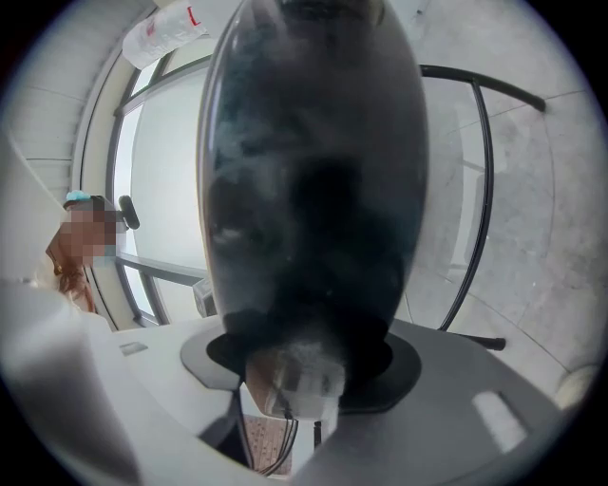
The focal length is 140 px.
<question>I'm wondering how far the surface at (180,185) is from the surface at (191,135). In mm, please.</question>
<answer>349 millimeters</answer>
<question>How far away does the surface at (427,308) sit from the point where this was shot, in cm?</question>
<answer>I'd estimate 40.7 centimeters.</answer>
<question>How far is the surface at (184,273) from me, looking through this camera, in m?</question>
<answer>About 0.834 meters from the camera.</answer>
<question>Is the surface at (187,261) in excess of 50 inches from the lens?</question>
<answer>No</answer>
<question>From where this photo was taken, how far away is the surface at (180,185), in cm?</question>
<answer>Depth: 76.5 centimeters.</answer>
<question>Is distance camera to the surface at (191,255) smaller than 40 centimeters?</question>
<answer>No</answer>
